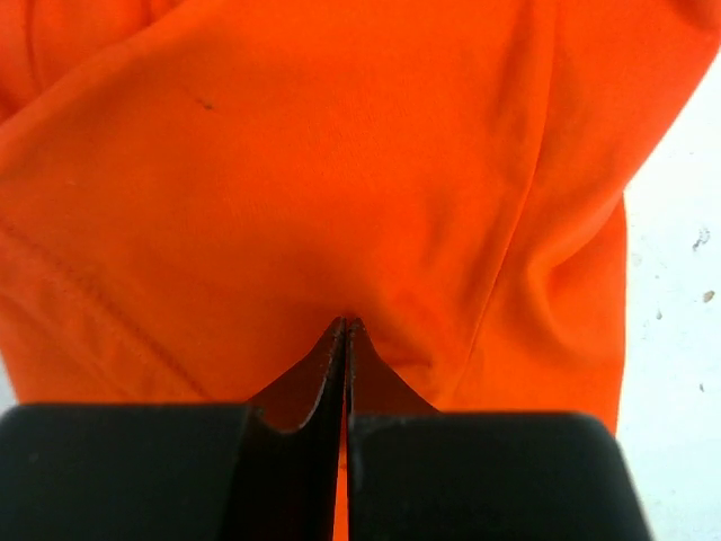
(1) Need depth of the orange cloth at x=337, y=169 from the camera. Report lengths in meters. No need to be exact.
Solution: Around 0.14 m.
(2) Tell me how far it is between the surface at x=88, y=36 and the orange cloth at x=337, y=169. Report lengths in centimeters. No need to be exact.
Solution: About 8 cm, straight-line.
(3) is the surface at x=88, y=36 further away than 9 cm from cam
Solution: yes
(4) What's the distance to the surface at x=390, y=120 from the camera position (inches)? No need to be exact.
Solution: It's roughly 6 in from the lens.
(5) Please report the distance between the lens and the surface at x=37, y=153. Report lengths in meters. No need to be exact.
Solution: That's 0.13 m.
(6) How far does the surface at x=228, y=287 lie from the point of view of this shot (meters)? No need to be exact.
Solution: Roughly 0.15 m from the viewpoint.
